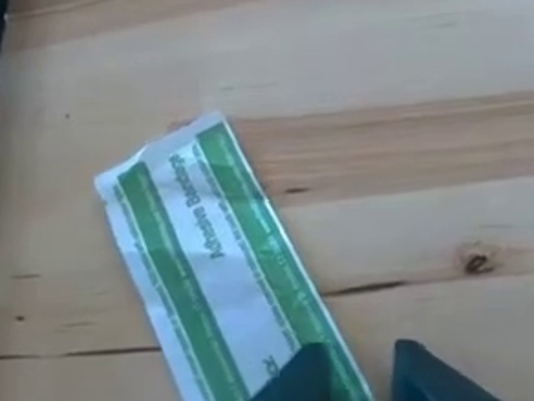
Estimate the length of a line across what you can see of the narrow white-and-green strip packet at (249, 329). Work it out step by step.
Actual size ≈ 3.1 cm
Opposite edges: (172, 369), (317, 294)
Size in the image = √((317 - 172)² + (369 - 294)²) = 163 px
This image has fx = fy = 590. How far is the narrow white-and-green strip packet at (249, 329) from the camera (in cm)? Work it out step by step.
Distance = focal length × actual size / size in the image = 590 × 3.1 / 163 = 11.2 cm
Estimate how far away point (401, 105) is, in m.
0.116
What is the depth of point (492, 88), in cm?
11.3
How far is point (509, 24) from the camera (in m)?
0.116
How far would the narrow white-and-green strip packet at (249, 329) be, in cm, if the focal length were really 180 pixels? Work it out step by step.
Distance = focal length × actual size / size in the image = 180 × 3.1 / 163 = 3.4 cm
